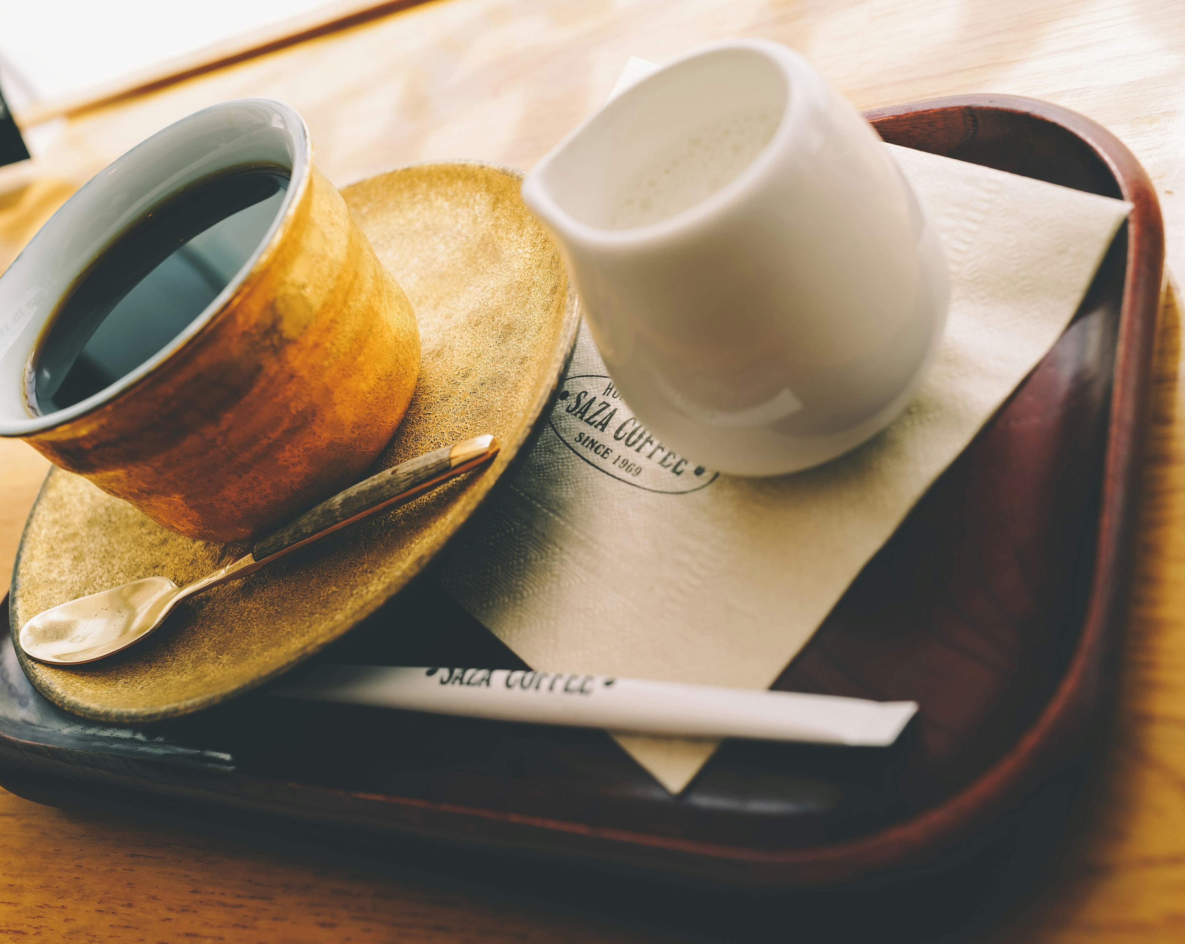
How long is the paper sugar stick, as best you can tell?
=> About 10.5 centimetres.
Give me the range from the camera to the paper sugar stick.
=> About 15.7 centimetres.
